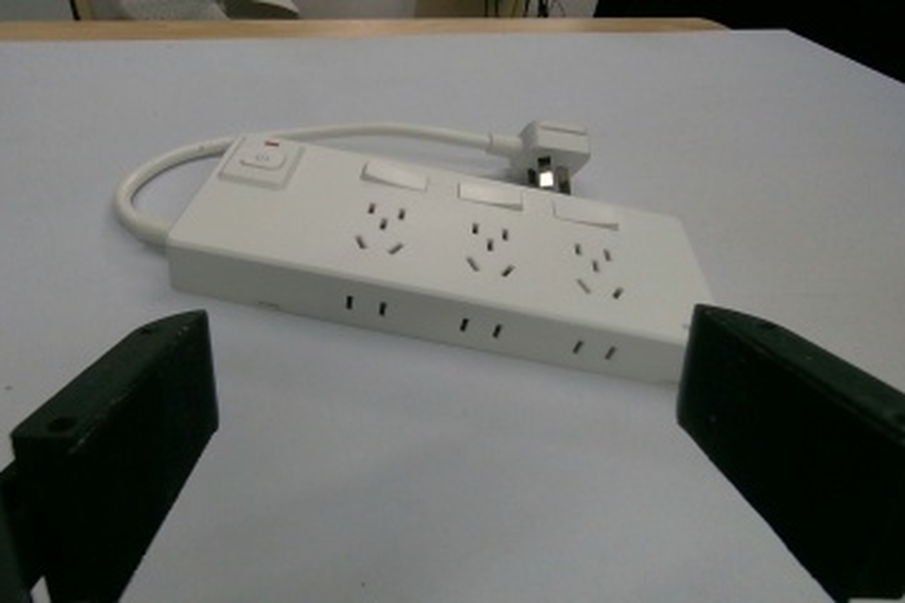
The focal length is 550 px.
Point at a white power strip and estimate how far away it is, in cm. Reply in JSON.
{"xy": [436, 260], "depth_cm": 21.1}
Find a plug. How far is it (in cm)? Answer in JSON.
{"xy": [546, 149], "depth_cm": 28.1}
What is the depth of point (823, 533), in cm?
7.1
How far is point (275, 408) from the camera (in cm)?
18.4
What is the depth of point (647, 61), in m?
0.49
